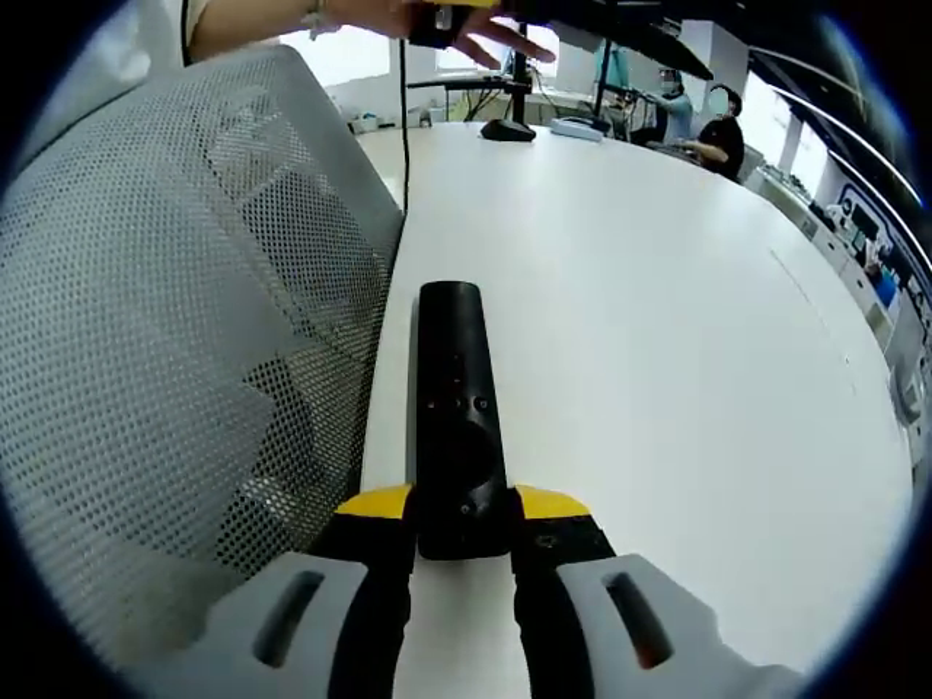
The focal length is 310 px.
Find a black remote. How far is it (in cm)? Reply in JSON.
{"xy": [460, 487], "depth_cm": 11.4}
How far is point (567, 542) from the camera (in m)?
0.067
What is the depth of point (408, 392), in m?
0.157
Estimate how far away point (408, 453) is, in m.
0.136
